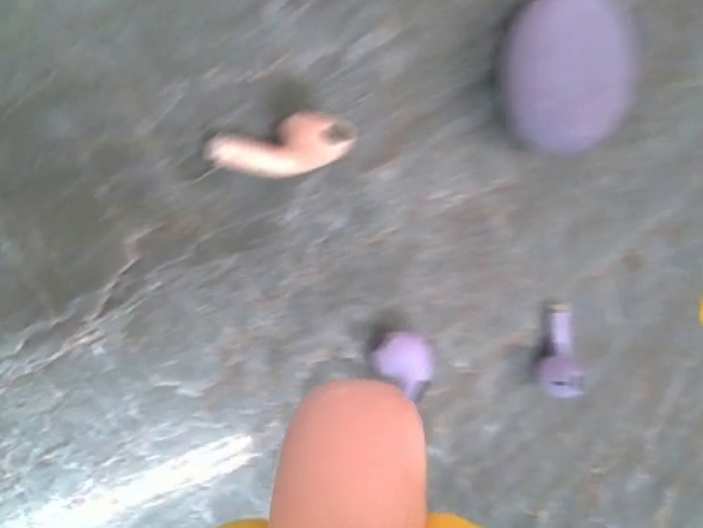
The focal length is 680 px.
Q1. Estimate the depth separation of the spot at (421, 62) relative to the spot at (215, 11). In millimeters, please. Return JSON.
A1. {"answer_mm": 40}

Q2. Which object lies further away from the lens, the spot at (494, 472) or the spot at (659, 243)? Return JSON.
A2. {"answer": "spot at (659, 243)"}

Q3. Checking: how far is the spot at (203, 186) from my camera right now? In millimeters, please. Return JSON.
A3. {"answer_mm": 156}

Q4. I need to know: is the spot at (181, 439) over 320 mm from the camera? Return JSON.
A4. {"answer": false}

